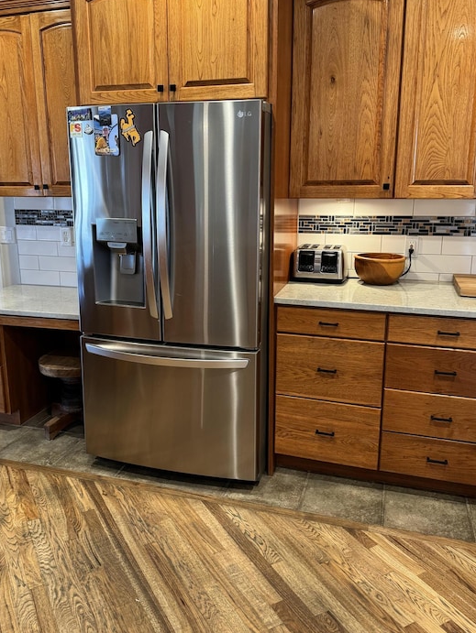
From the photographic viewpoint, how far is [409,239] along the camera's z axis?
9.32 ft

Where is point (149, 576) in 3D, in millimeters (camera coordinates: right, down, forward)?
(-328, 965, 2025)

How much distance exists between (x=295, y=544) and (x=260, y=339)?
84 centimetres

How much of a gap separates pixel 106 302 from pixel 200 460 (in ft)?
2.81

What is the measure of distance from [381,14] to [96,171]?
1452mm

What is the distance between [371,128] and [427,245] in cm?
70

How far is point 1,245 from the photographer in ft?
11.3

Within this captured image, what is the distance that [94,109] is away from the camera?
227 centimetres

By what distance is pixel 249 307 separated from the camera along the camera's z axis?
2.30 m

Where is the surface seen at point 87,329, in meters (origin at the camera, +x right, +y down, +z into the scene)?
(-0.73, 0.06, 2.57)

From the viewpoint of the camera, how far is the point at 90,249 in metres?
2.43

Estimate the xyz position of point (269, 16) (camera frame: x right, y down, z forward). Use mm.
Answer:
(126, -1209, 2114)

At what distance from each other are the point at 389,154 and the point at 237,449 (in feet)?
5.04

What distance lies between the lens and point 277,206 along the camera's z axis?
2394 millimetres

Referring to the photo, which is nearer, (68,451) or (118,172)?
(118,172)

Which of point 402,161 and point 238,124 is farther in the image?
point 402,161

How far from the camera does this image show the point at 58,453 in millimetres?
2864

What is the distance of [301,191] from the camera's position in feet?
8.63

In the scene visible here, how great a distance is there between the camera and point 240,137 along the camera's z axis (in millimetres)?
2115

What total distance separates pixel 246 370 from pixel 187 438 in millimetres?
450
